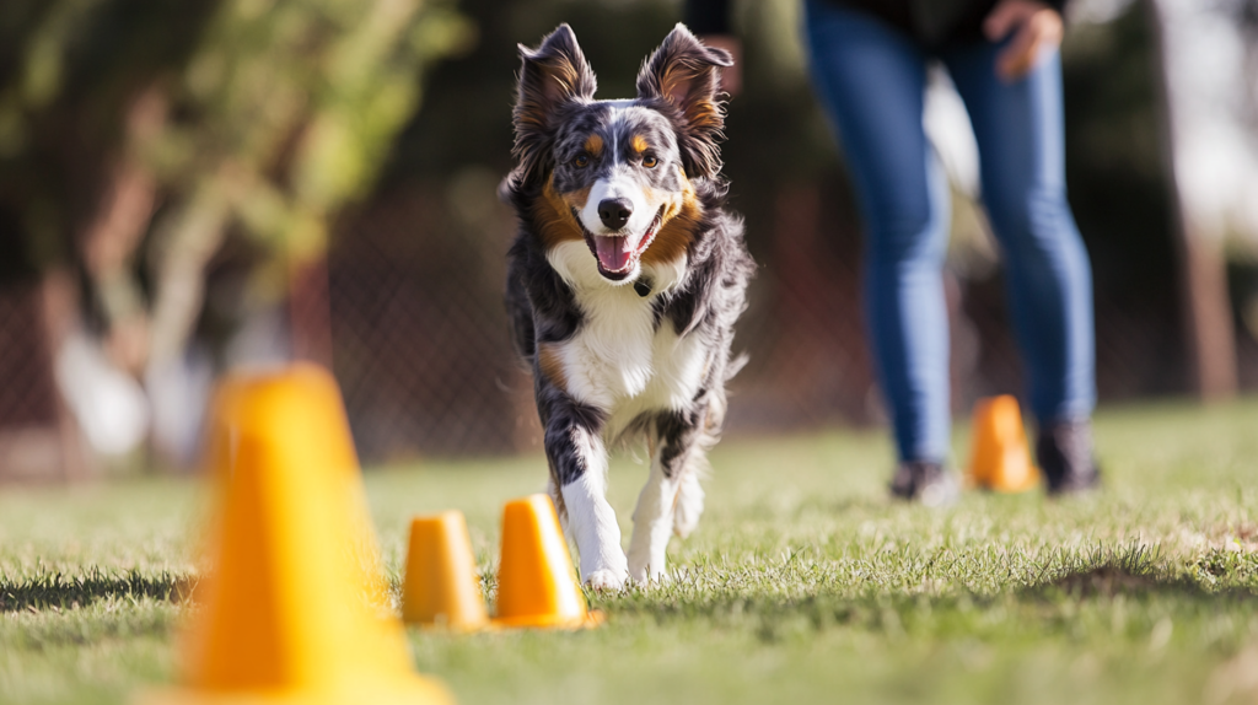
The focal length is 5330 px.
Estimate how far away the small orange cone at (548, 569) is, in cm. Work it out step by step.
Opposite edges: (546, 494), (546, 628)
Real span ≈ 16.4 cm
Span in pixels = 628 − 494 = 134 px
Depth = focal length × real span / span in pixels = 5330 × 16.4 / 134 = 652.3 cm
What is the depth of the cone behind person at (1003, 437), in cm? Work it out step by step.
Opposite edges: (982, 398), (1010, 493)
Real span ≈ 14.5 cm
Span in pixels = √((1010 − 982)² + (493 − 398)²) = 99 px
Depth = focal length × real span / span in pixels = 5330 × 14.5 / 99 = 780.7 cm
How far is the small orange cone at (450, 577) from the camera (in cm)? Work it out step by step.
Opposite edges: (454, 510), (453, 629)
Real span ≈ 14.6 cm
Span in pixels = √((454 − 453)² + (629 − 510)²) = 119 px
Depth = focal length × real span / span in pixels = 5330 × 14.6 / 119 = 653.9 cm
